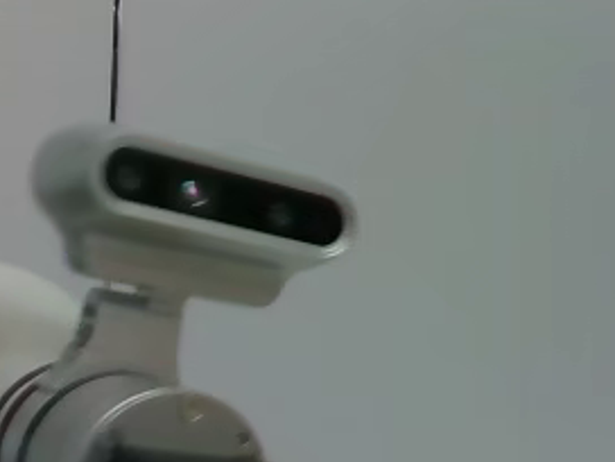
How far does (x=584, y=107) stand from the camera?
3.029ft

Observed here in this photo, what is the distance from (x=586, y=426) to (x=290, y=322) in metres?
0.218

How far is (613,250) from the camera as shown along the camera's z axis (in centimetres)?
92.5

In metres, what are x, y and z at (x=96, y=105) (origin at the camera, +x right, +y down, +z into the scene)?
(-0.126, -0.076, 0.852)

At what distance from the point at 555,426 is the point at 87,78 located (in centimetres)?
37.8

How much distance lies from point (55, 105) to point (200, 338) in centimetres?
16.6

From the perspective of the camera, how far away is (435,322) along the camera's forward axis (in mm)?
896

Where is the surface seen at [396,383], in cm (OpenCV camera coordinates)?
(5.8, 9.9, 89.0)

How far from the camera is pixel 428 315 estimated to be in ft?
2.938

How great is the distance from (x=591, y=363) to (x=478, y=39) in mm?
233

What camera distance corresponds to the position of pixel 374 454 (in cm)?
88.6

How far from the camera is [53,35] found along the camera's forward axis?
33.32 inches

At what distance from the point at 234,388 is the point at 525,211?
8.87 inches

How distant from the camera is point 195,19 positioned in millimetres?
866

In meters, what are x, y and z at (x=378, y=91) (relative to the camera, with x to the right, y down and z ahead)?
(0.046, -0.091, 0.891)

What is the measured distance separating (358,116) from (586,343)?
22.0 centimetres

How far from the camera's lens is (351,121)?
887 millimetres

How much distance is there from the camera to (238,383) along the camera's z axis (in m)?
0.869
